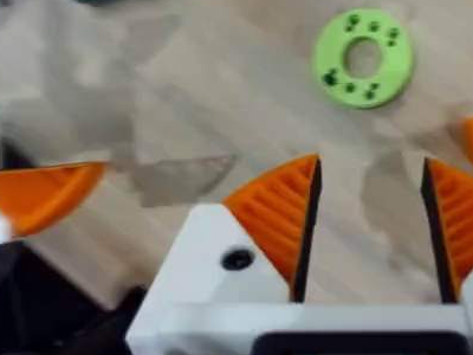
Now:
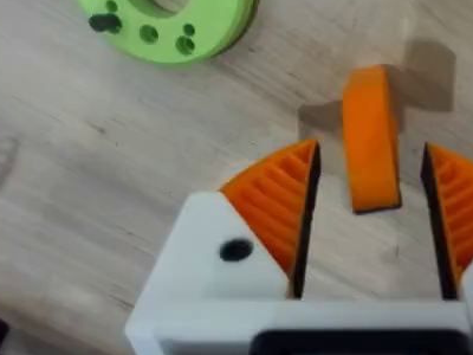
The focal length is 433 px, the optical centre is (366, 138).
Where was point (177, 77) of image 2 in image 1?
[352, 119]
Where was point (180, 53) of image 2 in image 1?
[365, 99]
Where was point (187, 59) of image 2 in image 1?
[368, 103]
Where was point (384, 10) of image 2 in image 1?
out of view
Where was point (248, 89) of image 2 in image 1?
[396, 128]
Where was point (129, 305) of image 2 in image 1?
hidden
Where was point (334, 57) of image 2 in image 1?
[452, 111]
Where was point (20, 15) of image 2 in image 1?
[265, 77]
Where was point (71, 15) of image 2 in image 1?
[296, 79]
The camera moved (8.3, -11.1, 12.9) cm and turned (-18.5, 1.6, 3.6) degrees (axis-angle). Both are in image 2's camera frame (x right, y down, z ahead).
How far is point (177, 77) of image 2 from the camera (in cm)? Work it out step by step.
In image 1: (352, 119)
Lens distortion: small
With the camera's turn undone = (352, 119) rotated by (18.5, -1.6, -3.6) degrees = (332, -27)
Parallax in x = 332 - 177 = 155 px
Pixels from centre = 332 - 366 = -34 px
Depth = (focal length * move right - pixels from centre * move ahead) / parallax = (433 * 8.3 - (-34) * 12.9) / 155 = (3593.9 - (-438.6)) / 155 = 4032.5 / 155 = 26.0 cm
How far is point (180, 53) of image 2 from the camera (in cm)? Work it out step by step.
In image 1: (365, 99)
Lens distortion: small
With the camera's turn undone = (365, 99) rotated by (18.5, -1.6, -3.6) degrees = (345, -51)
Parallax in x = 345 - 180 = 165 px
Pixels from centre = 345 - 366 = -21 px
Depth = (focal length * move right - pixels from centre * move ahead) / parallax = (433 * 8.3 - (-21) * 12.9) / 165 = (3593.9 - (-270.9)) / 165 = 3864.8 / 165 = 23.4 cm
